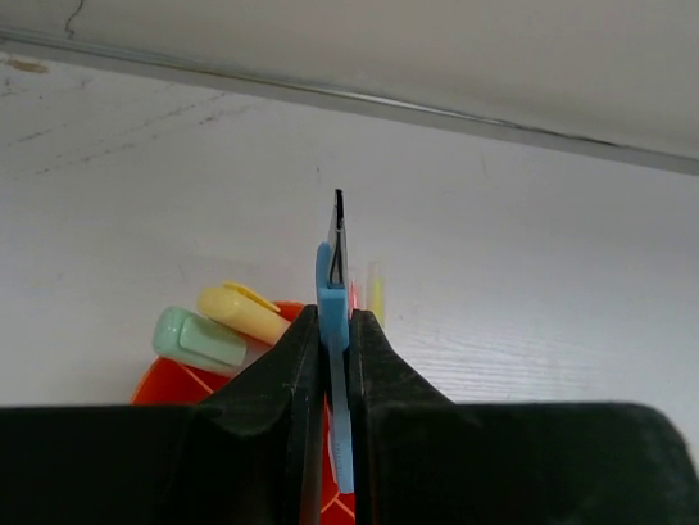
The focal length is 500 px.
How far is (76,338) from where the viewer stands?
327mm

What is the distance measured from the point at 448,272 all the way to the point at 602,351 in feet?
0.455

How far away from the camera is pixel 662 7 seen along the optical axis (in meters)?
0.354

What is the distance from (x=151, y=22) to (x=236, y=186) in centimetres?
15.4

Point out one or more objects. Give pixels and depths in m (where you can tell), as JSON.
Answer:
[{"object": "pale yellow marker", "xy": [244, 312], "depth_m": 0.223}, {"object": "thin blue pen", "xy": [331, 276]}, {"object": "pale green marker", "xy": [196, 340], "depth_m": 0.230}, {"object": "thin yellow pen", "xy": [376, 295], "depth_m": 0.374}]

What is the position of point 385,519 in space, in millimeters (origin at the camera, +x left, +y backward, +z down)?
(-2, -31, 16)

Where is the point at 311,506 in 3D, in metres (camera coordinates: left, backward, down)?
(0.007, -0.089, 0.043)

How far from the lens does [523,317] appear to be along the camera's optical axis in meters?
0.391

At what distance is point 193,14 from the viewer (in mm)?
395

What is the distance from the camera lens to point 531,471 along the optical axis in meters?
0.032

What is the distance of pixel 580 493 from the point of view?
0.031 meters

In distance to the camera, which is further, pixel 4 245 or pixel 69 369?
pixel 4 245

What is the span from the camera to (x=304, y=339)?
0.375 ft

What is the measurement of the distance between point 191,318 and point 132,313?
0.437ft

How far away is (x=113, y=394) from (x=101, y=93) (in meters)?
0.236

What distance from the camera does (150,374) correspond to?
24.0 centimetres

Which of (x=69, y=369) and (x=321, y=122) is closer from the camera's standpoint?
(x=69, y=369)

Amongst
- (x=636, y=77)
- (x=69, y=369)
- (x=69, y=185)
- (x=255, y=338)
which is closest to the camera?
(x=255, y=338)
